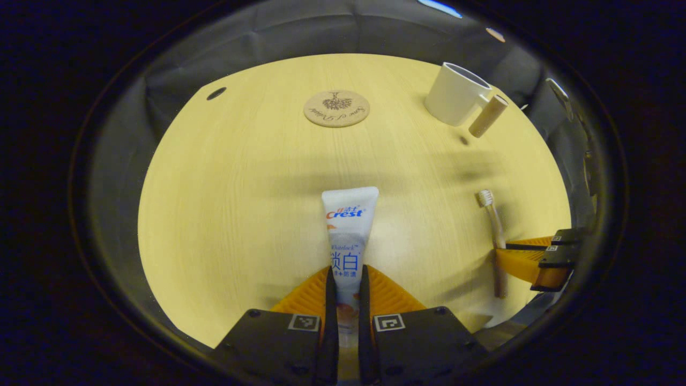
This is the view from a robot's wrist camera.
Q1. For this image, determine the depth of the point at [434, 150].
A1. 20.2cm

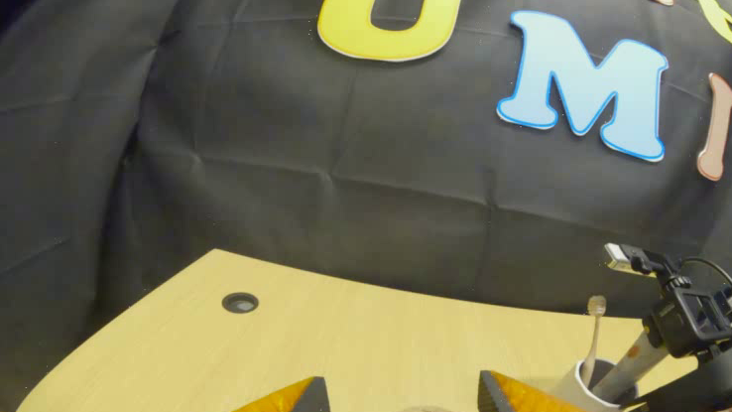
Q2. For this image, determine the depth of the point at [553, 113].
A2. 58.6cm

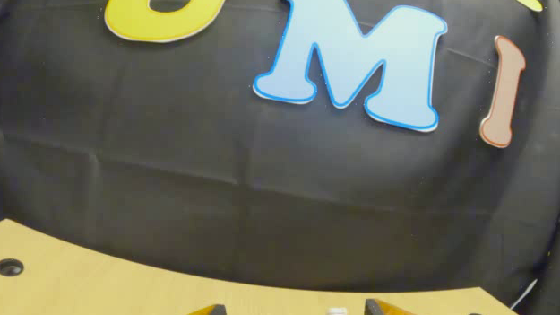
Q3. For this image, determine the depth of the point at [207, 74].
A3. 58.9cm

